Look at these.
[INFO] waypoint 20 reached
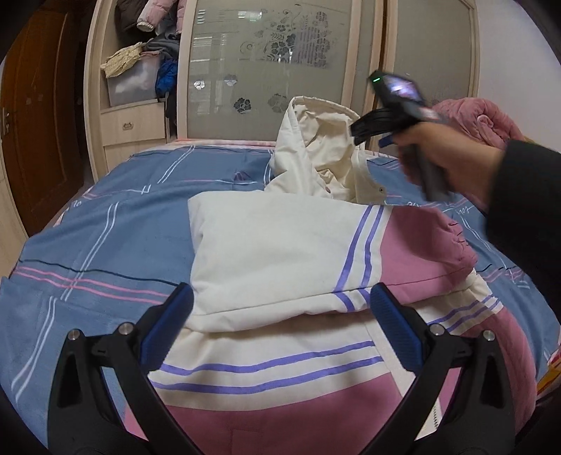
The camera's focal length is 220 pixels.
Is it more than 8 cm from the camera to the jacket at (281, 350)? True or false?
True

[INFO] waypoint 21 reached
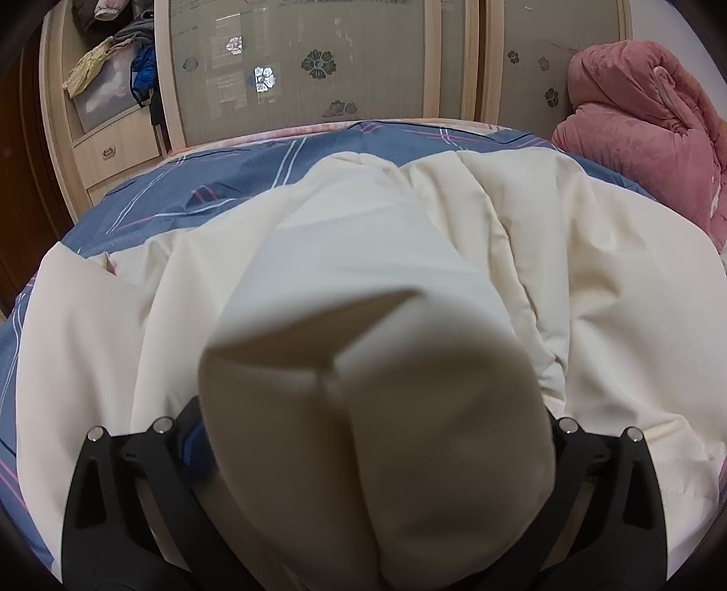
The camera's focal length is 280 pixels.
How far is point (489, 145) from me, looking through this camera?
50.4 cm

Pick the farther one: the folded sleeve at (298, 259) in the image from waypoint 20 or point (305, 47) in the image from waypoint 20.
Point (305, 47) in the image from waypoint 20

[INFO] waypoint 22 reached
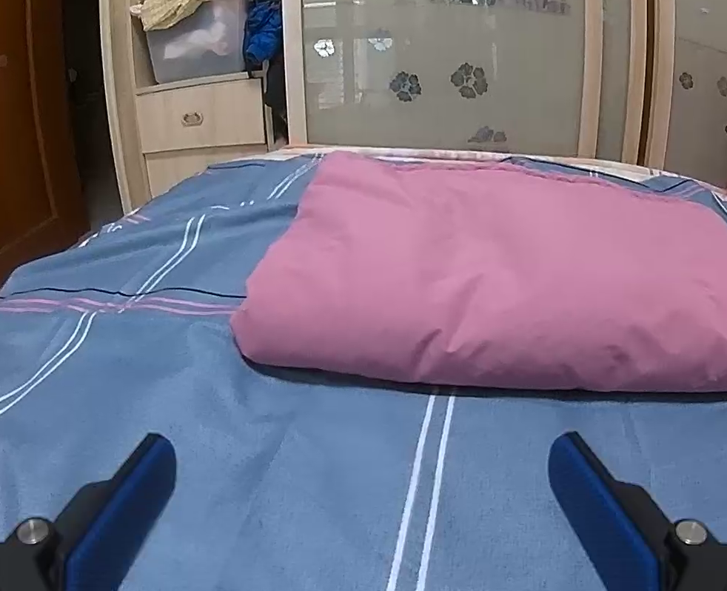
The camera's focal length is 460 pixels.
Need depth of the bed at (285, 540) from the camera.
20.3 cm

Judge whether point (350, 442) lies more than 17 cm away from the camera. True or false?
True

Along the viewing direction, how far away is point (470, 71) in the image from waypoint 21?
63.8 cm

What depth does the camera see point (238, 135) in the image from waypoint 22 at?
123.6 cm

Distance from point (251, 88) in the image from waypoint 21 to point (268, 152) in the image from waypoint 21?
42.0 cm

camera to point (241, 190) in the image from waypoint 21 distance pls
27.7 cm

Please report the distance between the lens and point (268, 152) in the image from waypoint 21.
38.4 cm

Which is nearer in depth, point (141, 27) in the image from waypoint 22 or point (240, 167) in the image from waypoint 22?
Point (240, 167) in the image from waypoint 22

